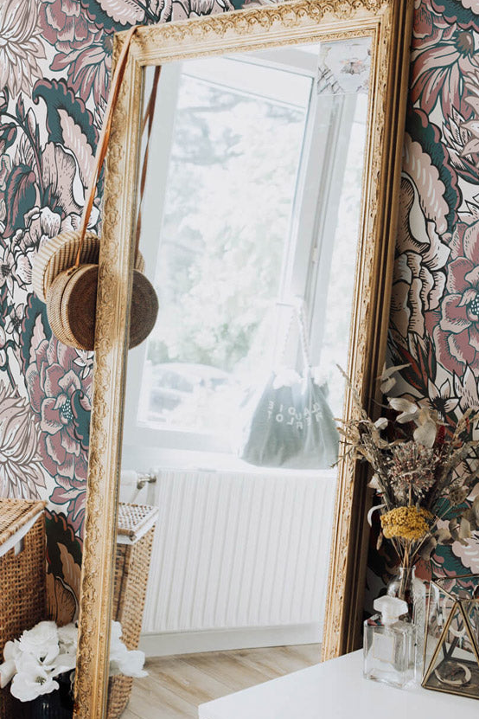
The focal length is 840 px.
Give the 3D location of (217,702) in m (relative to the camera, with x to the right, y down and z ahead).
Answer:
(-0.03, 0.53, 1.29)

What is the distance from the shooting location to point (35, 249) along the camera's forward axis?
2.36 m

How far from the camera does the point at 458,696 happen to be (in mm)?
1312

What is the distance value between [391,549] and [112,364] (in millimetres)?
773

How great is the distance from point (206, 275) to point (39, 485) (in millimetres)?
946

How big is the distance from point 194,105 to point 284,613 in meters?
1.06

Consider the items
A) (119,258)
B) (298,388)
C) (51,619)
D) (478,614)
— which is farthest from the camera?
(51,619)

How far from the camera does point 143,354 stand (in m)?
1.89

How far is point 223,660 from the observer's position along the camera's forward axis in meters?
1.70

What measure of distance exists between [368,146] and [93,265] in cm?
78

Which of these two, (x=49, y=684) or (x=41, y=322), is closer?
(x=49, y=684)

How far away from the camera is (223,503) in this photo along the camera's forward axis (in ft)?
5.57

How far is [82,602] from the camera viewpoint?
2.00 metres

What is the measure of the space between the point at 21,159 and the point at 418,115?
4.21ft

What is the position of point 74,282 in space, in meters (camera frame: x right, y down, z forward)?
(-0.38, -0.18, 1.96)

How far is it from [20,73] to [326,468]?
1.49 meters

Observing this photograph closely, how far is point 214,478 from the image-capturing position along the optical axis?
171cm

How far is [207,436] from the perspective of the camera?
173 cm

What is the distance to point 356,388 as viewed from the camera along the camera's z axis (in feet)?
4.93

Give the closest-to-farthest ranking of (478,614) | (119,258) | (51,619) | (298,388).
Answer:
(478,614), (298,388), (119,258), (51,619)

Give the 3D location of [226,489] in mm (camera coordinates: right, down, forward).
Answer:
(-27, 262, 1691)

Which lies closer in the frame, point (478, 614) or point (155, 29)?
point (478, 614)

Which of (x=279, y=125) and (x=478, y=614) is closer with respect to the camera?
(x=478, y=614)
